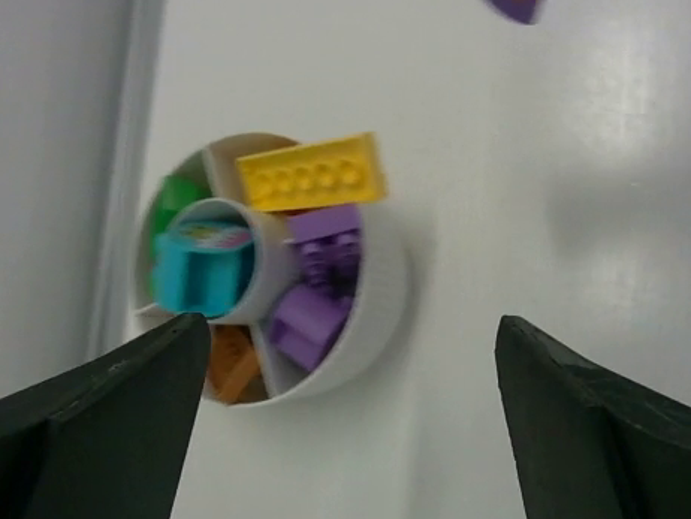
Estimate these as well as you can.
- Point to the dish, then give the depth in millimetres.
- 376,310, 303 millimetres
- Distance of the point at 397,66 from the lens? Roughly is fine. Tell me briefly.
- Maybe 394 millimetres.
